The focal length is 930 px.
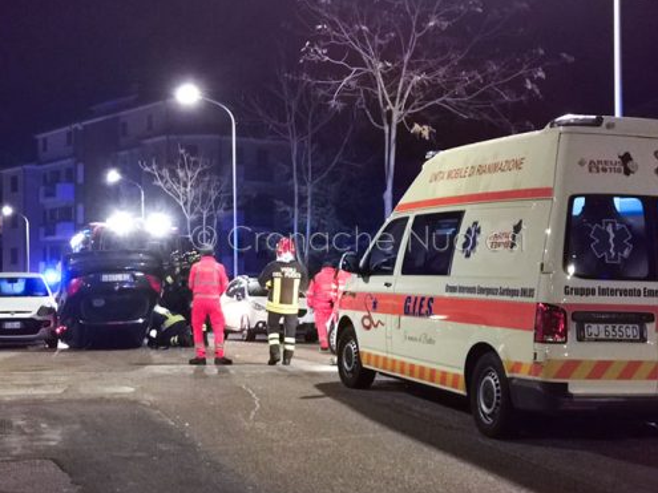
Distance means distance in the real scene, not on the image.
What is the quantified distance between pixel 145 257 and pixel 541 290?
1042cm

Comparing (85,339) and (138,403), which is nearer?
(138,403)

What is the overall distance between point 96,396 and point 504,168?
4.95 m

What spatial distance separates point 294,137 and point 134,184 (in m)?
18.4

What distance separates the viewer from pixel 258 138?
5533cm

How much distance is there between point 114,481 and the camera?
6.19m

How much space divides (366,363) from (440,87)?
50.1 feet

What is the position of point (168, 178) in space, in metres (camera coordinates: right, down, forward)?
(-8.00, -3.38, 46.37)

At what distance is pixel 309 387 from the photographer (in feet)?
35.2

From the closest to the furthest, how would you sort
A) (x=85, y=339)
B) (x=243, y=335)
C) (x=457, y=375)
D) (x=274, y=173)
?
(x=457, y=375), (x=85, y=339), (x=243, y=335), (x=274, y=173)

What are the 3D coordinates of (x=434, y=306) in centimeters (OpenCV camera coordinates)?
(98, 56, 859)

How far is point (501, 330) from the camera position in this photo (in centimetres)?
742

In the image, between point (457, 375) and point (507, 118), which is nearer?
point (457, 375)

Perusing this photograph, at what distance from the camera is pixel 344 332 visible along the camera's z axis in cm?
1088

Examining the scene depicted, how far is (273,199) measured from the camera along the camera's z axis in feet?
172

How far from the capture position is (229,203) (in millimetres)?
50803

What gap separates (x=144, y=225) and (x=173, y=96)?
119 feet

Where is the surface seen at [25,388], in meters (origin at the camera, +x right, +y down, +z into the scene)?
(-3.36, 1.58, 10.41)

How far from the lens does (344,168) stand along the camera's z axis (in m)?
42.6

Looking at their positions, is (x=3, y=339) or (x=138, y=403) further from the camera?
(x=3, y=339)

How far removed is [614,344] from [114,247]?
547 inches

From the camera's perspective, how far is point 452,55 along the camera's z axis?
23.3m

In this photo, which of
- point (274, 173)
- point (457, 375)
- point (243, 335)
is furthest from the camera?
point (274, 173)
